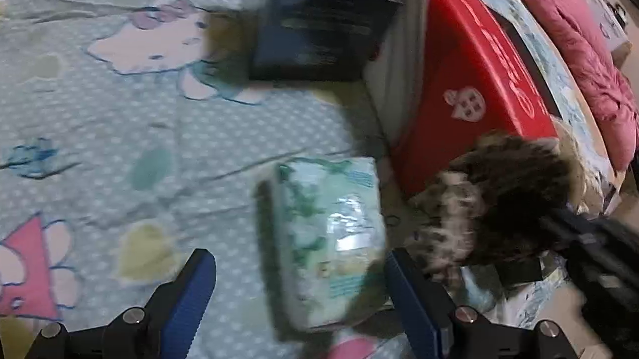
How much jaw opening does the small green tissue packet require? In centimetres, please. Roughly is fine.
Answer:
5 centimetres
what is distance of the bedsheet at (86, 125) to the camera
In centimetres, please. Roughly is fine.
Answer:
12 centimetres
